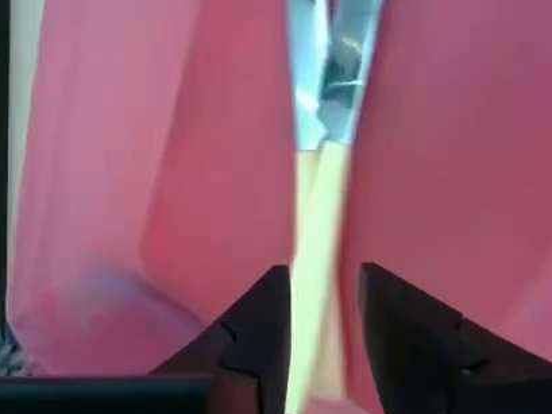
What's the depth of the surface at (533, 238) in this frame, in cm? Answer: Roughly 15.0 cm
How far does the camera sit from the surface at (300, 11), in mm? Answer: Roughly 157 mm
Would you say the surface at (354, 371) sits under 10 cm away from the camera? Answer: No
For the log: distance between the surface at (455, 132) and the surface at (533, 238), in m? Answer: Roughly 0.045 m
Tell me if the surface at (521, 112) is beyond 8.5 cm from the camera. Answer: Yes
